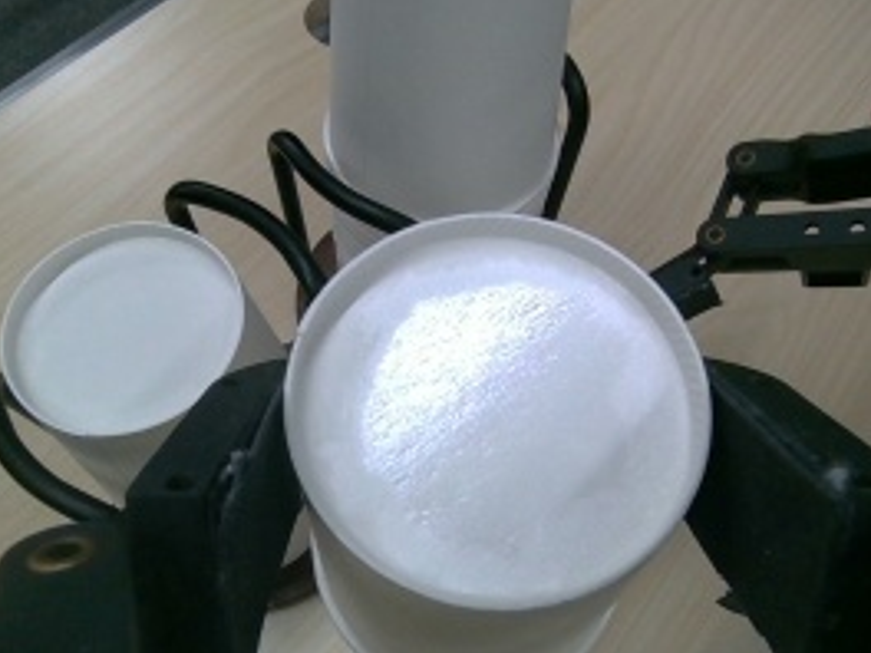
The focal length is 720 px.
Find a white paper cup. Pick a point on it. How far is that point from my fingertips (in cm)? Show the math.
Where the fingertips would meet: pixel (484, 413), depth ≈ 11.4 cm
White paper cup: pixel (496, 390), depth ≈ 8.4 cm
Forward = object depth - fingertip depth = 8.4 - 11.4 = -3.0 cm
Right of the fingertips ≈ -0.1 cm
Down from the fingertips ≈ -0.5 cm
Straight-line distance = √(forward² + right² + down²) = √((-3.0)² + (-0.1)² + (-0.5)²) = 3.0 cm
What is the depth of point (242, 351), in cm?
15.9
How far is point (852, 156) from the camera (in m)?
0.18
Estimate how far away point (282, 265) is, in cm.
33.4
